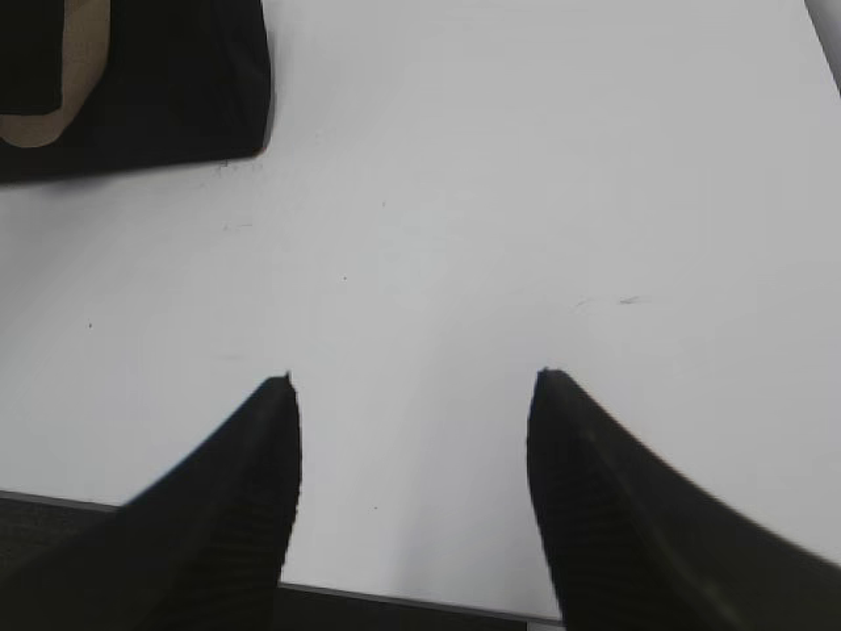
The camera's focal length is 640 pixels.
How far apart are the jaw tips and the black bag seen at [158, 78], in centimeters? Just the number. 36.6
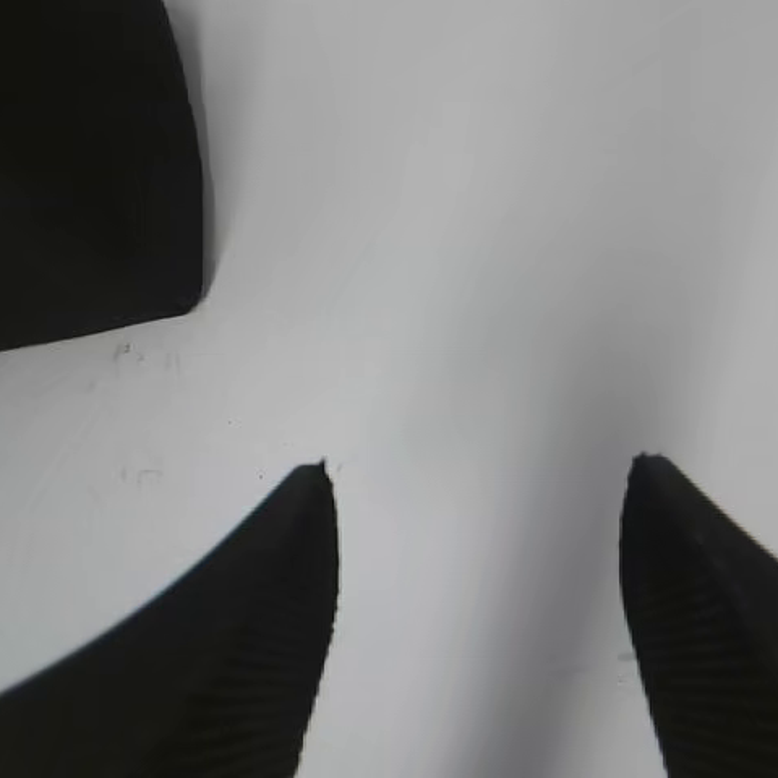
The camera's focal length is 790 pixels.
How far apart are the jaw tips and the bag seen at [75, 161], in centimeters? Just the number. 24.5
